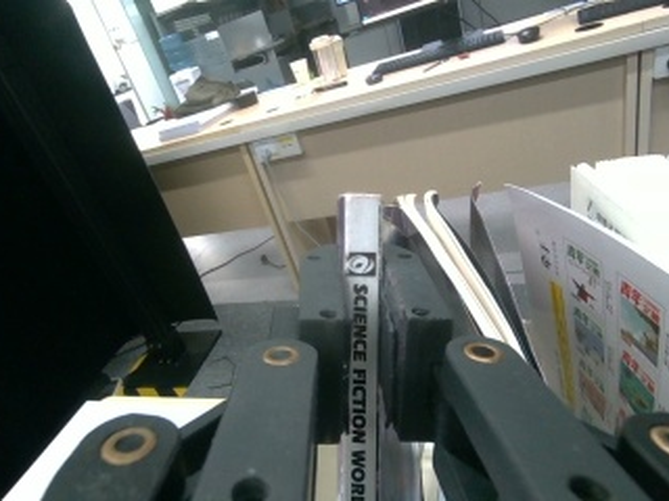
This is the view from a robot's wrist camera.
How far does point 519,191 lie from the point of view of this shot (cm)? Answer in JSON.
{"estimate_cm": 22.3}
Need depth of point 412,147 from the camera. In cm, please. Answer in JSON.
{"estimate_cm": 147.3}
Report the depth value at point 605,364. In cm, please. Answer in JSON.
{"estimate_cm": 21.3}
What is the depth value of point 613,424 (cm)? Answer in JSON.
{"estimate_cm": 22.2}
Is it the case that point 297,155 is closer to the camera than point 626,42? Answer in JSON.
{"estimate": false}
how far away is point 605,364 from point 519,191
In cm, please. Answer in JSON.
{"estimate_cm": 8.9}
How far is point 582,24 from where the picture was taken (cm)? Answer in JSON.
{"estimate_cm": 133.7}
